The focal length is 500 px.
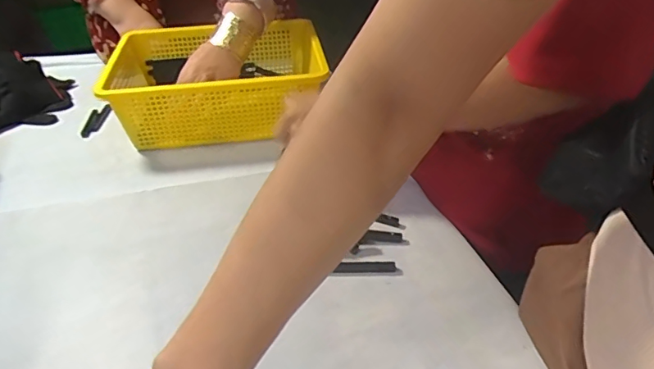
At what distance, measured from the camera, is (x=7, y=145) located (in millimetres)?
720

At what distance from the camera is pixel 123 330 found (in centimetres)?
45.4

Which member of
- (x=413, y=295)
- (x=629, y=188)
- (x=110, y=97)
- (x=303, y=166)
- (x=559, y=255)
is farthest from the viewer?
(x=110, y=97)

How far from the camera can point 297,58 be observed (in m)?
0.864

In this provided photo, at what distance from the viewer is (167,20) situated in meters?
0.856

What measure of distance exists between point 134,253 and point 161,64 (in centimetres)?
40.8

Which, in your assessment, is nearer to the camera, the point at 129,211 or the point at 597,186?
the point at 597,186

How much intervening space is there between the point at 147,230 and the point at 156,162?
0.136 metres

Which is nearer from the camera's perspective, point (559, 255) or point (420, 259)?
point (559, 255)

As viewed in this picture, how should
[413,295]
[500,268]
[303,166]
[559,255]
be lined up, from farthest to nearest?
[500,268], [413,295], [559,255], [303,166]

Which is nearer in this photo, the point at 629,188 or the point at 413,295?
the point at 629,188

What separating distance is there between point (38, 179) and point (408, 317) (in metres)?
0.489

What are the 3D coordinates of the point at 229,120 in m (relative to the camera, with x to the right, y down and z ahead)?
(-0.135, -0.087, 0.686)

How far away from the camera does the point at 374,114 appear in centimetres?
29.3

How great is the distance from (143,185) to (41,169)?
0.153 metres

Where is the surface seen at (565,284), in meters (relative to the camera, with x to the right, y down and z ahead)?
(0.180, 0.076, 0.381)

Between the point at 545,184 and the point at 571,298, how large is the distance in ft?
0.292

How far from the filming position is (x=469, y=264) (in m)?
0.506

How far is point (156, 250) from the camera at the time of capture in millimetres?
539

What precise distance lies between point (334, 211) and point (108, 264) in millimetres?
328

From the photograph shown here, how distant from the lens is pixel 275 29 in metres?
0.825

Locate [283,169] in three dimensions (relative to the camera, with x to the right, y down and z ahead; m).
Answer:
(-0.026, -0.009, 0.298)

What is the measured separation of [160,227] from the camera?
1.864 feet
